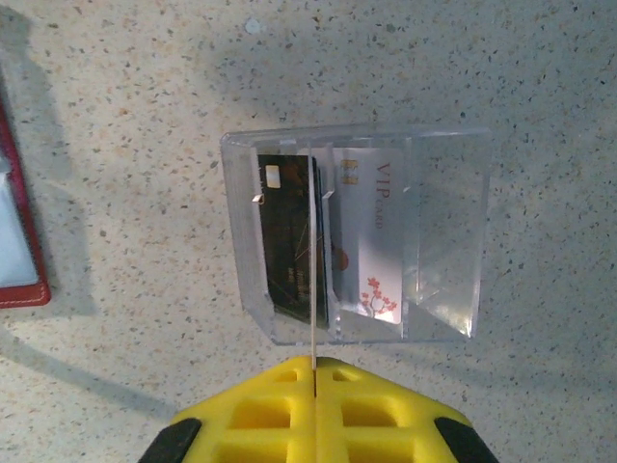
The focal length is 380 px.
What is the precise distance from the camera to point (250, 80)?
196 millimetres

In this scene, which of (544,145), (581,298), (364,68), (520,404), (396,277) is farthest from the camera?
(520,404)

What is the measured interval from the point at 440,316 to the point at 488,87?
0.478 ft

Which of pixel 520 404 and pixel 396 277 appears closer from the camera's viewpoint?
pixel 396 277

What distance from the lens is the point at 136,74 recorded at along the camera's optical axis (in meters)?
0.19

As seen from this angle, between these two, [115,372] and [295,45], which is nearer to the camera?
[295,45]

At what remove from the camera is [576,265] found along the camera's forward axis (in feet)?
0.84

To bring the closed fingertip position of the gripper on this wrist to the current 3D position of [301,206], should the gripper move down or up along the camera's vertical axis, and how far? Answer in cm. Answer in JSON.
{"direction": "up", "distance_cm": 4.8}

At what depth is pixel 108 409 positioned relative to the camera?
0.811 ft

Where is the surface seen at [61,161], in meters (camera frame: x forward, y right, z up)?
(0.197, -0.131, 0.039)

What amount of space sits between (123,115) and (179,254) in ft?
0.26

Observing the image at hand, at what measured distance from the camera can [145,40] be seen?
0.606 ft

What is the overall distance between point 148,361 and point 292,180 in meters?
0.15

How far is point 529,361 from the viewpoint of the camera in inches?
10.90

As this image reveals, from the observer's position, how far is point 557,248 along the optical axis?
0.25m

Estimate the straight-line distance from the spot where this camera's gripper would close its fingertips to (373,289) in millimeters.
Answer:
100

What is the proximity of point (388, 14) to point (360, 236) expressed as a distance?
0.12 m

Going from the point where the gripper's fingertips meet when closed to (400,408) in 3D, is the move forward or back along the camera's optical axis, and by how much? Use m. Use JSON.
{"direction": "back", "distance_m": 0.026}

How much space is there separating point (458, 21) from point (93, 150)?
0.20 m

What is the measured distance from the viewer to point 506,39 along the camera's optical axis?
0.669 feet

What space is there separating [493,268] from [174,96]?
219mm

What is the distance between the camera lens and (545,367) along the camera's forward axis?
11.03 inches

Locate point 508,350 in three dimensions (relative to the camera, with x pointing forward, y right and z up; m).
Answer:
(0.271, 0.144, -0.083)

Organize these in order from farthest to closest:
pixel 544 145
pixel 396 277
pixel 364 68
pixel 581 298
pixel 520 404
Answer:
pixel 520 404 → pixel 581 298 → pixel 544 145 → pixel 364 68 → pixel 396 277

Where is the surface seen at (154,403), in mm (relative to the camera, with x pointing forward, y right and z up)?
(250, -104, -112)

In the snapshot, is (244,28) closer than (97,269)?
Yes

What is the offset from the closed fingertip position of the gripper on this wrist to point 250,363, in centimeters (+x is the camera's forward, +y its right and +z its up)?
(15.6, -4.1, -5.0)
